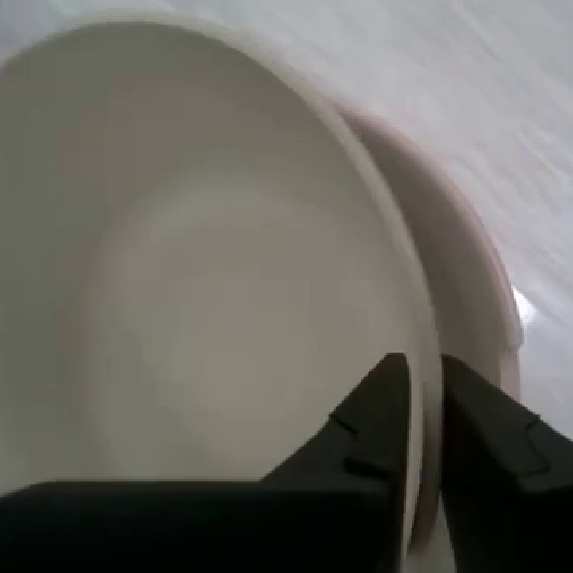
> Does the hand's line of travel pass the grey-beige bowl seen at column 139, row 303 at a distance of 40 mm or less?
No
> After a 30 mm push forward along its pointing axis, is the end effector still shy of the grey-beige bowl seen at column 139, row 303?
Yes
